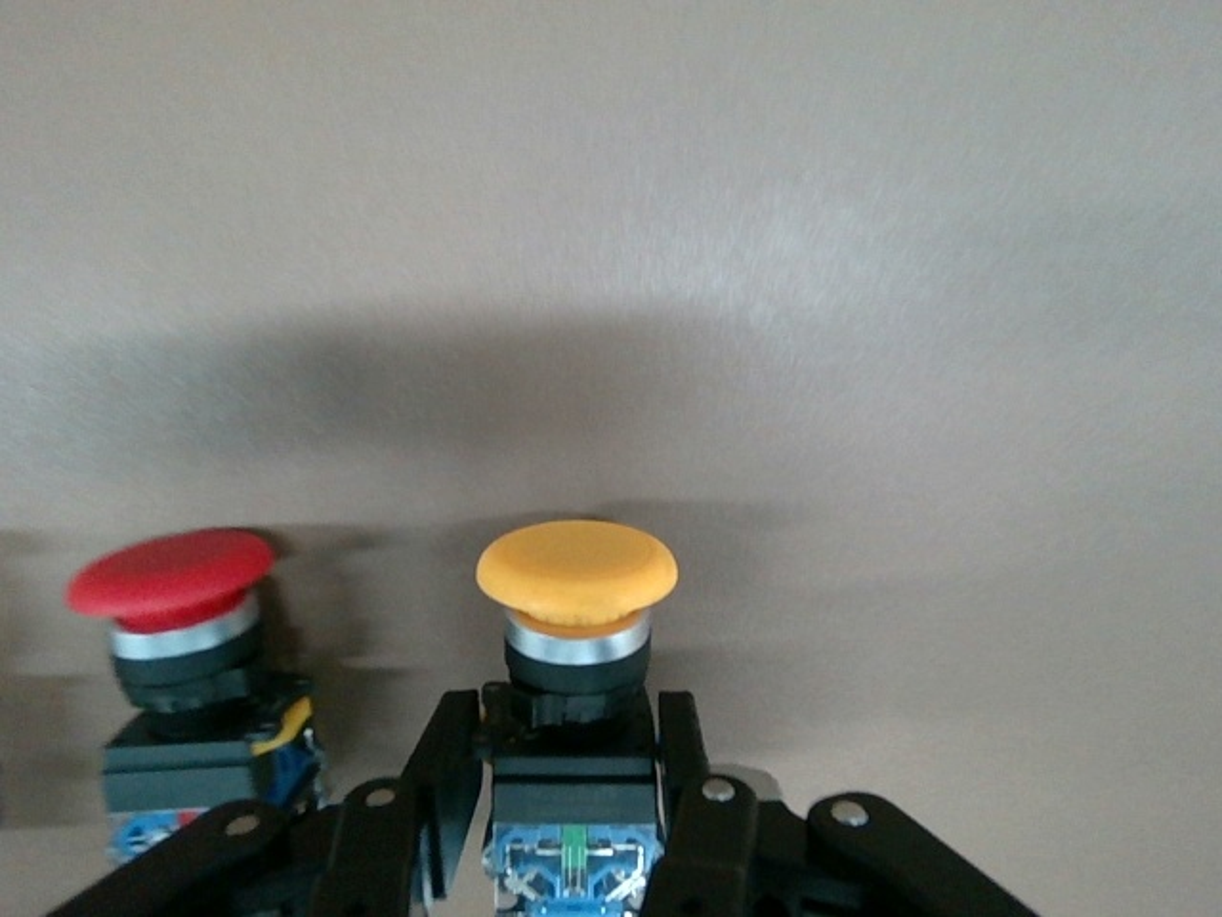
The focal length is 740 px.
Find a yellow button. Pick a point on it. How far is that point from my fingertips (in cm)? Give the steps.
Where the fingertips would meet: pixel (566, 730), depth ≈ 16.4 cm
Yellow button: pixel (575, 572), depth ≈ 14.5 cm
Forward = object depth - fingertip depth = 14.5 - 16.4 = -1.9 cm
Right of the fingertips ≈ 0.3 cm
Down from the fingertips ≈ -3.8 cm
Distance = √(forward² + right² + down²) = √((-1.9)² + 0.3² + (-3.8)²) = 4.3 cm
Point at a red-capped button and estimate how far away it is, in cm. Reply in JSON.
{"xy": [176, 581], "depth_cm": 15.0}
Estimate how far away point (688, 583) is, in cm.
17.8
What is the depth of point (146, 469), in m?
0.172
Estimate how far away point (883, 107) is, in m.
0.159
